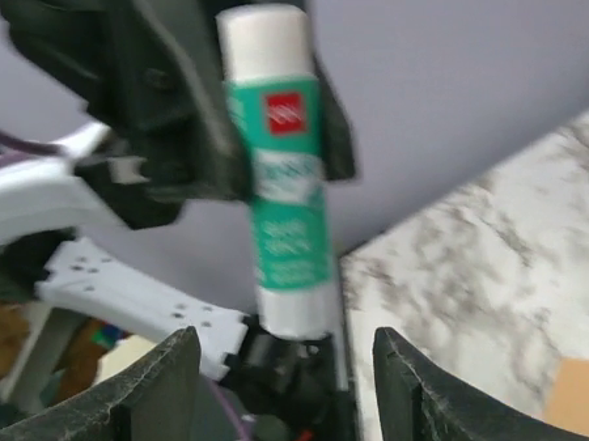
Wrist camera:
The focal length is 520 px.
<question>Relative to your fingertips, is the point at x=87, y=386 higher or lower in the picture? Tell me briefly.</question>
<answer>The point at x=87, y=386 is lower in the picture.</answer>
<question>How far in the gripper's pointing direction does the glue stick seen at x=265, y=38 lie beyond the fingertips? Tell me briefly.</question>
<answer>0.9 inches from the fingertips.</answer>
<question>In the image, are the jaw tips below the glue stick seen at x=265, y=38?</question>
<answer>Yes.</answer>
